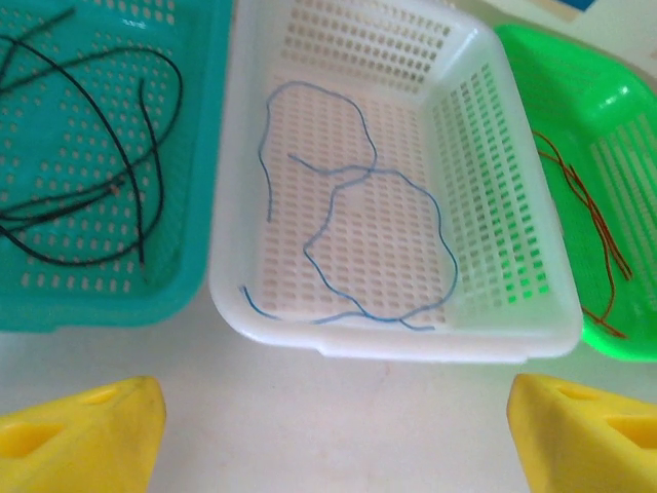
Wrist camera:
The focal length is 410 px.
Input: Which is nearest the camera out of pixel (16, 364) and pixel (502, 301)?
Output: Going with pixel (16, 364).
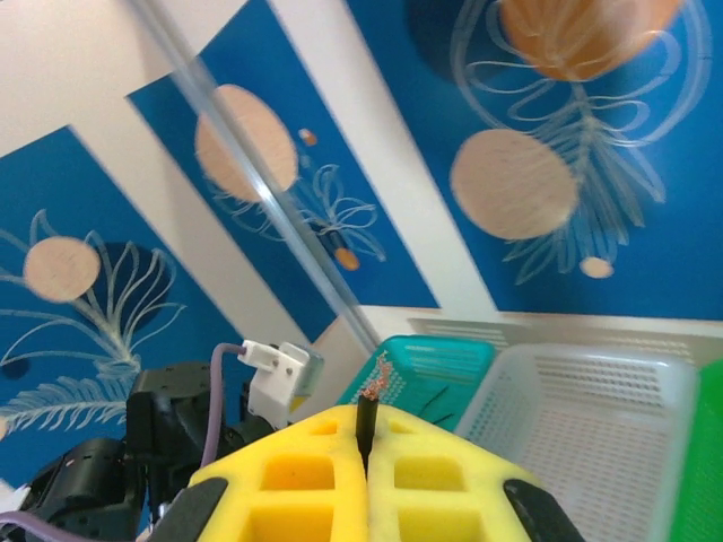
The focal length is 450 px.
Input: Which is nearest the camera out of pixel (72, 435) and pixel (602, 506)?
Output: Going with pixel (602, 506).
